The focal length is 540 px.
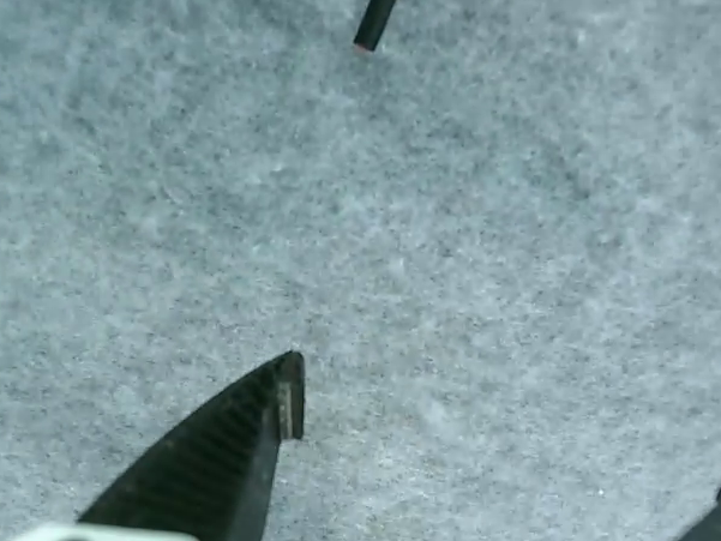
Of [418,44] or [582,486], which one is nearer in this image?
[418,44]

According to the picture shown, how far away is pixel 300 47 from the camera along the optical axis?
129mm

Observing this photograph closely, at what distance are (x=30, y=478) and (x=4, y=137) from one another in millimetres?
118

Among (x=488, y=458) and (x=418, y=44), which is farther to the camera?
(x=488, y=458)

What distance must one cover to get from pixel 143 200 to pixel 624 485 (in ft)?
0.578

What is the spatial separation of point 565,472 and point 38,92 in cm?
19.0

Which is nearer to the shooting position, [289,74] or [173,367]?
[289,74]

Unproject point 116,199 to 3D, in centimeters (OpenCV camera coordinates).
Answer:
(-6.5, -1.9, 14.5)

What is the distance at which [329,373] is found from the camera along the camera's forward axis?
0.548 feet

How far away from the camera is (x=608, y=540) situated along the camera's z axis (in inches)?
7.62

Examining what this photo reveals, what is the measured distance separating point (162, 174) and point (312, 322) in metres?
0.058

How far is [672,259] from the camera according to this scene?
0.150 meters

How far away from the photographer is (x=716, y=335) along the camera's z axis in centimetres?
16.0

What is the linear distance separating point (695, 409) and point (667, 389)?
0.013 metres

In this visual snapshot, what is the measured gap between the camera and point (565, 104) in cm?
13.4

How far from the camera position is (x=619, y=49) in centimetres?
12.9

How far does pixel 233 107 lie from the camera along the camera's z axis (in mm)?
135

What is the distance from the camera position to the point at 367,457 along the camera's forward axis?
181 mm

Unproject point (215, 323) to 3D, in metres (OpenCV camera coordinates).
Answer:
(-0.043, 0.016, 0.160)

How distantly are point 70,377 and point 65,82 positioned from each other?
0.291 ft

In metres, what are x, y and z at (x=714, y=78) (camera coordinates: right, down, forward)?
(0.085, -0.046, 0.131)
